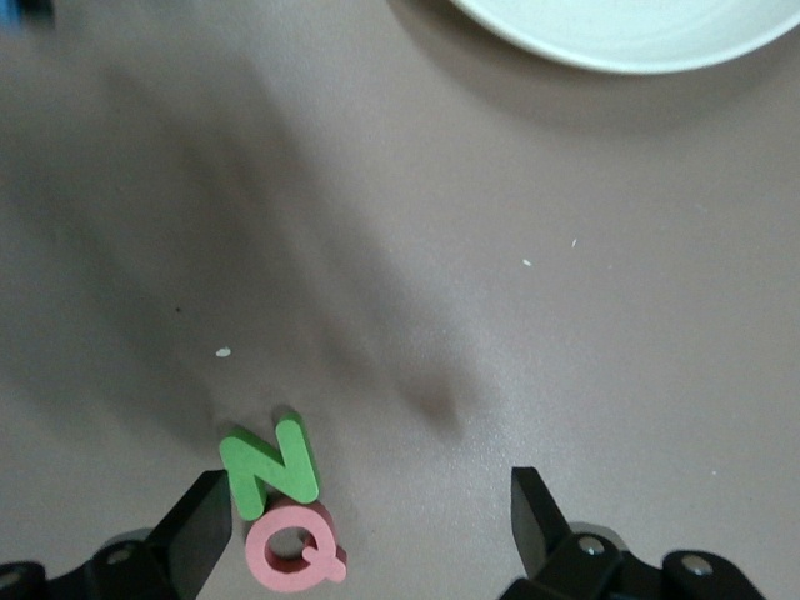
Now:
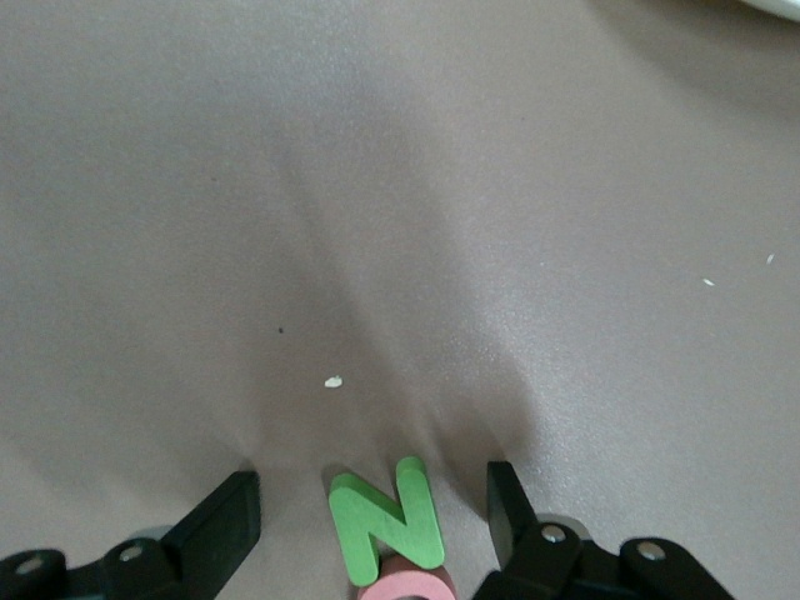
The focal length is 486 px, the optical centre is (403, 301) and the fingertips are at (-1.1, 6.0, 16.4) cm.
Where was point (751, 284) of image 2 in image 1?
[562, 263]
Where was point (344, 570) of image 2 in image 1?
[238, 511]
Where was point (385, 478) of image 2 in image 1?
[268, 429]
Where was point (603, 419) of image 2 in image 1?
[470, 380]
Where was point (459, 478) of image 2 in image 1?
[331, 428]
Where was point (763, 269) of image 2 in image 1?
[569, 251]
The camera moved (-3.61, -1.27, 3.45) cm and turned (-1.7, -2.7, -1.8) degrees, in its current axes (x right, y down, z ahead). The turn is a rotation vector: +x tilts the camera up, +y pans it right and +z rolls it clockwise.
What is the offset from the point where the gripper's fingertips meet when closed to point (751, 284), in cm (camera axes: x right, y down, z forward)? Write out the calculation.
In image 1: (562, 263)
Lens distortion: small
Without the rotation = (562, 263) rotated by (1.7, 2.7, 1.8) degrees = (590, 253)
Disparity in x = 590 - 751 = -161 px
Pixels from centre = 590 - 403 = 187 px
Depth = (focal length · move right - pixels from centre · move ahead) / disparity = (486 · (-3.61) - 187 · 3.45) / (-161) = (-1754.46 - 645.15) / (-161) = -2399.61 / (-161) = 14.9 cm
Right of the camera = (x - centre x) · depth / focal length = (751 - 403) · 14.9 / 486 = 10.7 cm
Down from the camera = (y - centre y) · depth / focal length = (284 - 301) · 14.9 / 486 = -0.5 cm
Offset = (right, down, depth) - fingertips = (10.7, -0.5, 14.9) - (-1.1, 6.0, 16.4) = (11.8, -6.5, -1.5) cm
Would closing now pinch that exact spot? no
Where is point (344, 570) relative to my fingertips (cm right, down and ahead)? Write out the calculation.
In image 1: (238, 511)
Lens distortion: small
Without the rotation = (238, 511) rotated by (1.7, 2.7, 1.8) degrees = (259, 486)
Disparity in x = 259 - 344 = -85 px
Pixels from centre = 259 - 403 = -144 px
Depth = (focal length · move right - pixels from centre · move ahead) / disparity = (486 · (-3.61) - (-144) · 3.45) / (-85) = (-1754.46 - (-496.8)) / (-85) = -1257.66 / (-85) = 14.8 cm
Right of the camera = (x - centre x) · depth / focal length = (344 - 403) · 14.8 / 486 = -1.8 cm
Down from the camera = (y - centre y) · depth / focal length = (570 - 301) · 14.8 / 486 = 8.2 cm
Offset = (right, down, depth) - fingertips = (-1.8, 8.2, 14.8) - (-1.1, 6.0, 16.4) = (-0.7, 2.2, -1.6) cm
Would closing now pinch that exact spot? no
